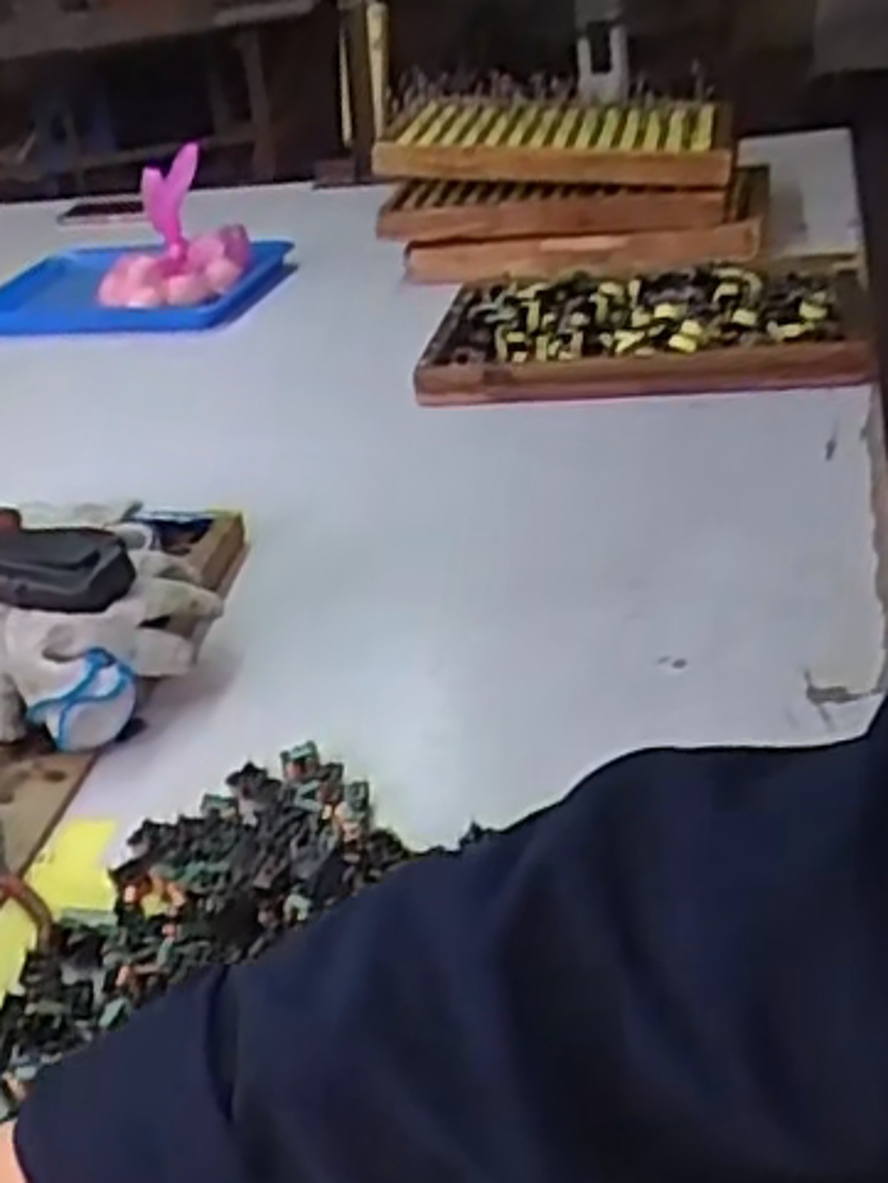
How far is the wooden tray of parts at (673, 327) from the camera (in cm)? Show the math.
Opposite edges: (423, 350), (873, 327)
Real span ~ 37.2 cm
Span in the image = sqrt((873 - 423)**2 + (350 - 327)**2) = 451 px
Focal length ~ 1390 px
Depth = focal length * real span / span in the image = 1390 * 37.2 / 451 = 114.7 cm
